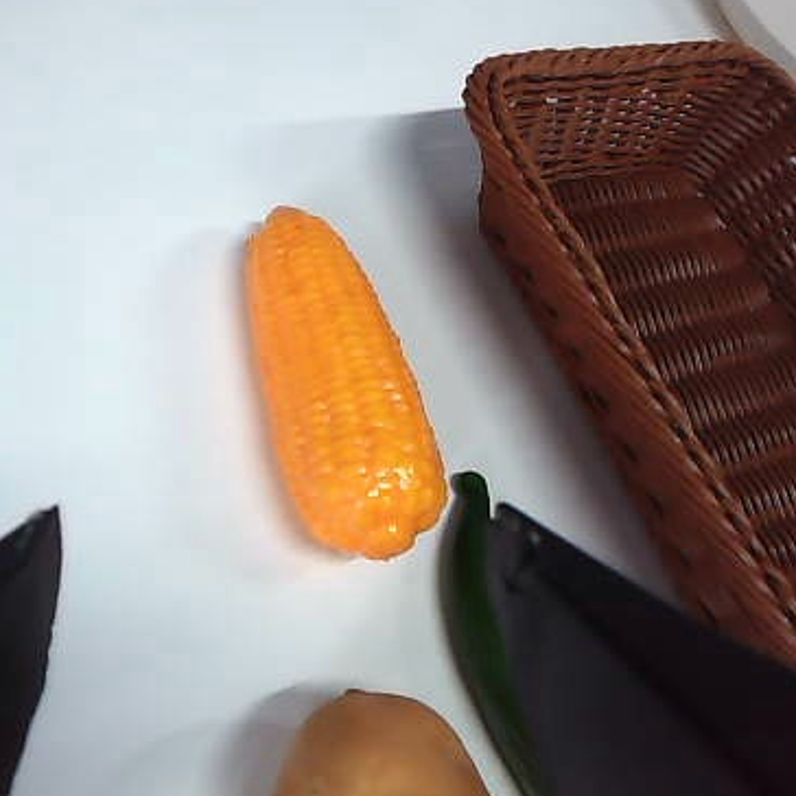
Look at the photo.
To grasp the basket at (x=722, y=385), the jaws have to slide right.
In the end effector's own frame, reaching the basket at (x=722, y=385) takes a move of 18.5 cm to the right, 9.1 cm down and 26.7 cm forward.
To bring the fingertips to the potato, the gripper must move 2.8 cm to the right, 11.3 cm down and 7.2 cm forward.
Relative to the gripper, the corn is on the right.
